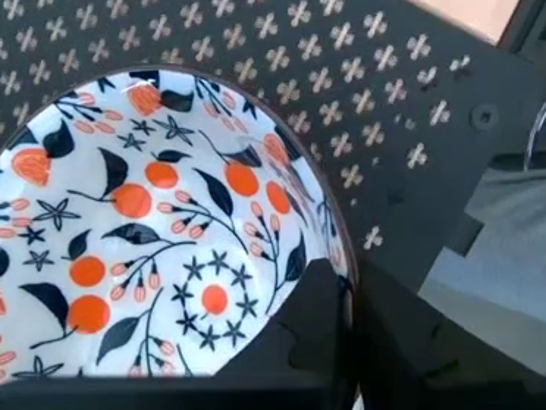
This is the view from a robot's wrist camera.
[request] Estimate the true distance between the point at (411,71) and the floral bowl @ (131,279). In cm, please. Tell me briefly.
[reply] The real-world distance between the point at (411,71) and the floral bowl @ (131,279) is approximately 11.6 cm.
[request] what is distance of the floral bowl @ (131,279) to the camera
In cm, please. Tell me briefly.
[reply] The depth of the floral bowl @ (131,279) is 16.0 cm.
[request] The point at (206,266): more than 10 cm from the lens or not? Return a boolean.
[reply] True
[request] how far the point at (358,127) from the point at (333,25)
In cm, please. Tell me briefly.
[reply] Straight-line distance, the point at (358,127) to the point at (333,25): 3.5 cm.
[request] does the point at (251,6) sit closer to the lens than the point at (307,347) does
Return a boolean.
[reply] False
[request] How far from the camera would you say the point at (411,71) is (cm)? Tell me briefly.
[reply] From the lens, the point at (411,71) is about 15.5 cm away.
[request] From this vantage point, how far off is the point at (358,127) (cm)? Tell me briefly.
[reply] The camera is separated from the point at (358,127) by 16.1 cm.
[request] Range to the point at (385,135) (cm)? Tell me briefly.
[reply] Along the camera's viewing axis, the point at (385,135) is 15.9 cm out.
